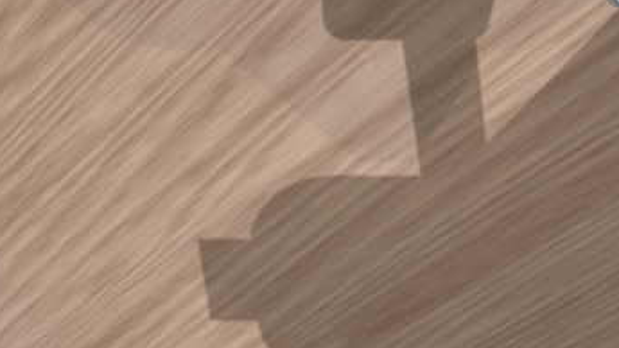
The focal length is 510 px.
Question: What's the camera's distance to the point at 418,104?
A: 0.283 meters
B: 1.315 meters
C: 0.131 meters
D: 0.610 meters
Answer: C

Question: What is the depth value of the point at 296,225?
A: 0.148 meters
B: 0.249 meters
C: 0.708 meters
D: 0.420 meters
Answer: A

Question: Okay, the point at 246,329 versus the point at 594,83: which one's closer to the camera?
A: the point at 246,329
B: the point at 594,83
Answer: B

Question: What's the distance from my viewpoint to the point at 582,252?
A: 0.818 meters
B: 0.139 meters
C: 0.453 meters
D: 0.251 meters
Answer: B

Question: Please compute the straight-line distance between the point at 246,329 and the point at 582,252.
A: 0.044 meters
B: 0.164 meters
C: 0.106 meters
D: 0.068 meters
Answer: C

